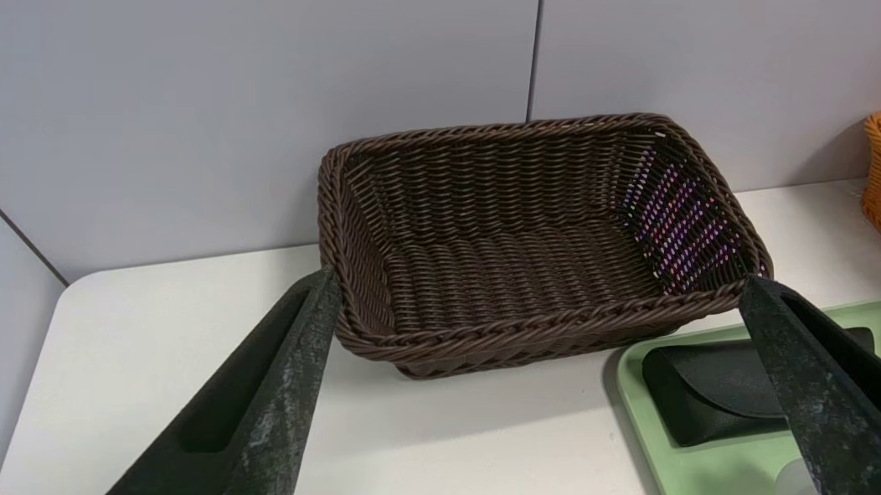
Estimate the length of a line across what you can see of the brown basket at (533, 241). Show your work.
True span ≈ 18.7 cm
Edges: (526, 123), (560, 355)
Apparent span = √((560 − 526)² + (355 − 123)²) = 234 px
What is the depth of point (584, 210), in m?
0.504
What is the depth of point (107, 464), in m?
0.363
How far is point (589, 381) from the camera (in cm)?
41.8
